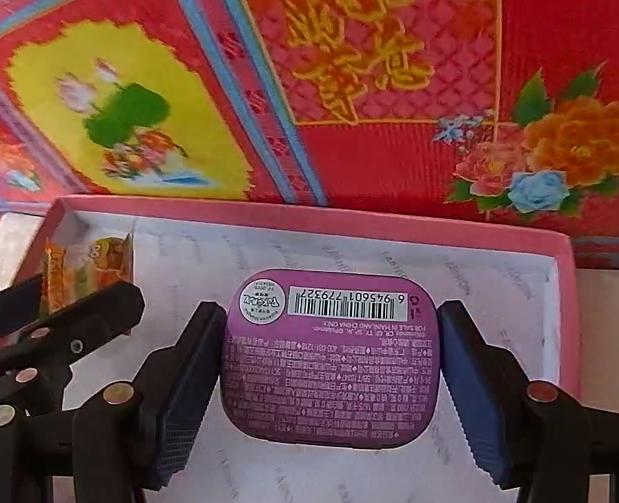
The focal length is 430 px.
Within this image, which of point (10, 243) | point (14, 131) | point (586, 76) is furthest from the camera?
point (10, 243)

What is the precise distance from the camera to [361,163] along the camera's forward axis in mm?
144

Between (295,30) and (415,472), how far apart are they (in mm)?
154

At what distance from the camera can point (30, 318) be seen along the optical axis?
0.523 feet

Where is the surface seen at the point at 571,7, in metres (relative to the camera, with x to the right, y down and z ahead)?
(0.060, -0.054, 0.071)

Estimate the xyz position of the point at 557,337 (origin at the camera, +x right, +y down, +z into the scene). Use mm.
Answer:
(91, 34, 136)

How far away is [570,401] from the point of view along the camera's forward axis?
0.230 feet

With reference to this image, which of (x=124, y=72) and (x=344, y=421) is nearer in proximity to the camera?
(x=344, y=421)

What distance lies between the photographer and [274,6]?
9.5cm

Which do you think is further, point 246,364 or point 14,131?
point 14,131

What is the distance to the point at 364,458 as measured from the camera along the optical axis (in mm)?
149

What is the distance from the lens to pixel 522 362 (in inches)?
5.79

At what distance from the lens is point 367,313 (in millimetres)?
106

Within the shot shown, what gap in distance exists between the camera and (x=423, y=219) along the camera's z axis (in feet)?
0.51

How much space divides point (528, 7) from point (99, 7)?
12.2cm

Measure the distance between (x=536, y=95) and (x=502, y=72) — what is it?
13 mm

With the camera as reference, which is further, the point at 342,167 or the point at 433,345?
the point at 342,167

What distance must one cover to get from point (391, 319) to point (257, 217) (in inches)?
3.97

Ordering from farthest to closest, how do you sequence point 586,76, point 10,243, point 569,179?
1. point 10,243
2. point 569,179
3. point 586,76

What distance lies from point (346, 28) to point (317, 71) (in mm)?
18

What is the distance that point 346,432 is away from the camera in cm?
10.0

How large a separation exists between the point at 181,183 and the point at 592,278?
0.628ft

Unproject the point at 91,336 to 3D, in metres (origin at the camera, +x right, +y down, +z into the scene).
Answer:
(-0.076, 0.031, 0.133)
